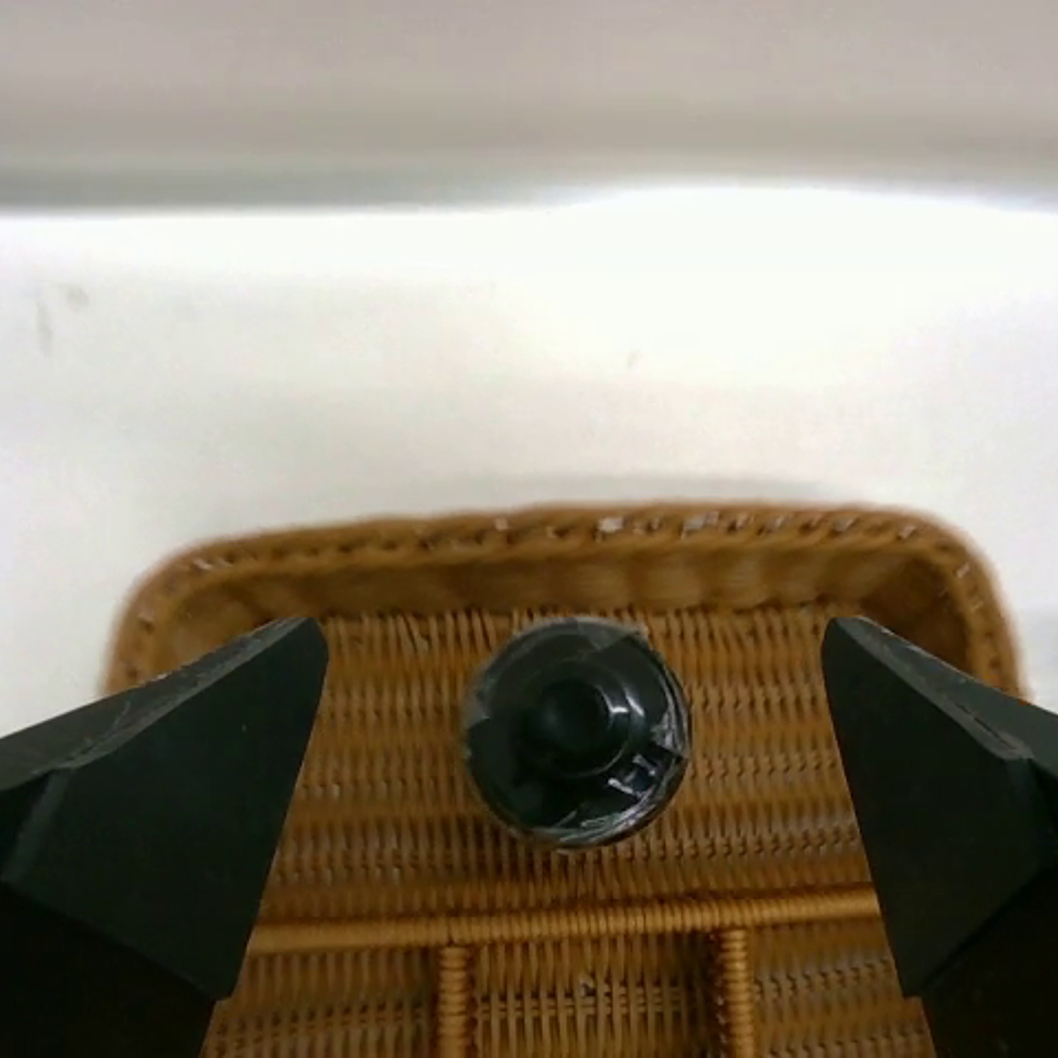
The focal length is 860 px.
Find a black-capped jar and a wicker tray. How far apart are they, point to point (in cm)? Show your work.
Black-capped jar: at (576, 710), depth ≈ 20.6 cm
Wicker tray: at (415, 935), depth ≈ 24.5 cm
Gap in the image plane ≈ 8.7 cm
Depth gap = 24.5 - 20.6 = 3.9 cm
Distance = sqrt(gap in the image plane^2 + depth gap^2) = sqrt(8.7^2 + 3.9^2) = 9.5 cm
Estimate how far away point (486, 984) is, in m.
0.290
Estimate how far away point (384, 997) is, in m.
0.287
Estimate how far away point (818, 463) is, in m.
0.371
